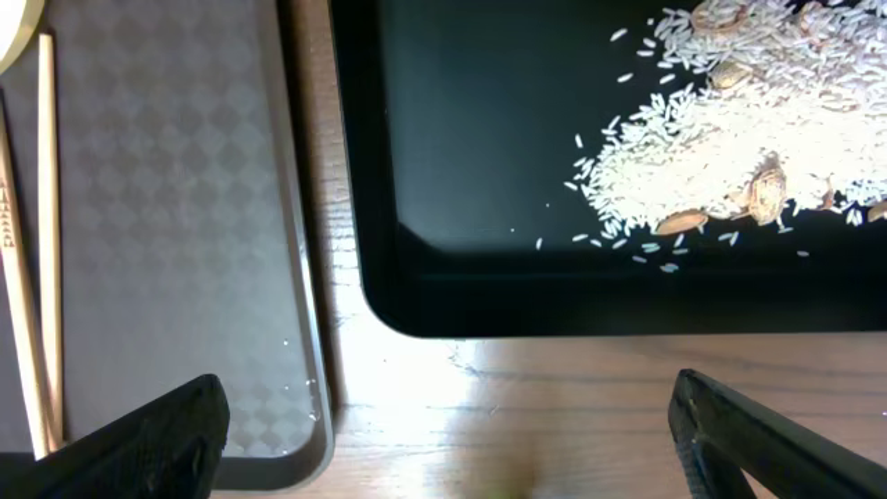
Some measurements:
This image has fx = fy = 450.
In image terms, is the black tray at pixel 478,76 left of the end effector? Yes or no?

no

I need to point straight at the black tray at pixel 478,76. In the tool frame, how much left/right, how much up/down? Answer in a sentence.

To center the black tray at pixel 478,76 on the tool axis, the gripper moves 0.016m to the right and 0.058m up.

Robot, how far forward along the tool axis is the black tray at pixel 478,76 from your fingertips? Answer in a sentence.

The forward distance from the fingertips along the gripper's axis to the black tray at pixel 478,76 is 0.130m.

